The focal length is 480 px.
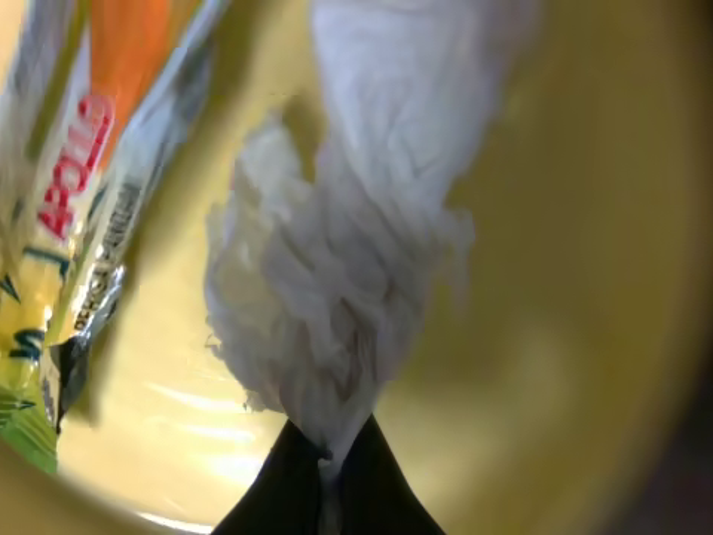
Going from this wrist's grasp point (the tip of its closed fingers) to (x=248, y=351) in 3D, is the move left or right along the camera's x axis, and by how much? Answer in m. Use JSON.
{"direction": "left", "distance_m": 0.017}

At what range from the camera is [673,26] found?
10.8 cm

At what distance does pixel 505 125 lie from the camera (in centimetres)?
10.7

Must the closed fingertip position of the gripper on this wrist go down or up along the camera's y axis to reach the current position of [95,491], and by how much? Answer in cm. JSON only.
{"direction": "down", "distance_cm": 2.2}

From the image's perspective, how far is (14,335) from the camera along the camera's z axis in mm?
106

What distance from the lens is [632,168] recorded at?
0.368 ft

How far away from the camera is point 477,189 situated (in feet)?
0.356

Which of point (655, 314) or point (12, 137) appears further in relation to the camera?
point (655, 314)

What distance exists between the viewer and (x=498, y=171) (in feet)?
0.356

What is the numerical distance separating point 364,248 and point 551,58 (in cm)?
5.8

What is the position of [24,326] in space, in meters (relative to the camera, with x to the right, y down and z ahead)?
(-0.078, 0.014, 0.107)

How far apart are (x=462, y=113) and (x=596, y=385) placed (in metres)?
0.071

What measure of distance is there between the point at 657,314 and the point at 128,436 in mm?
130

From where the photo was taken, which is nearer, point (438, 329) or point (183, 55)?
point (183, 55)

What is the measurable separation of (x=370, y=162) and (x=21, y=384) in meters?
0.099

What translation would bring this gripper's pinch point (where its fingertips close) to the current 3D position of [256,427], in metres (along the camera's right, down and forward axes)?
(-0.018, 0.004, 0.020)

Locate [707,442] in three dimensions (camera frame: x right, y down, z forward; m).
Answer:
(0.082, 0.041, 0.118)

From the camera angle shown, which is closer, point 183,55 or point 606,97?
point 183,55

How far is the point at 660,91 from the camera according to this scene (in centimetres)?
11.0

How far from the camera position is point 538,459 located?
120 mm

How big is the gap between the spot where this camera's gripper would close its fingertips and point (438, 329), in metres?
0.038

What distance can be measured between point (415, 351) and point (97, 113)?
88mm

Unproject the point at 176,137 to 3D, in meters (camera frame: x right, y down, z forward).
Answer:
(-0.036, -0.026, 0.093)

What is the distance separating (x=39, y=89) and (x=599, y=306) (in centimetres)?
13.1

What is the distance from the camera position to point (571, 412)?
0.118m
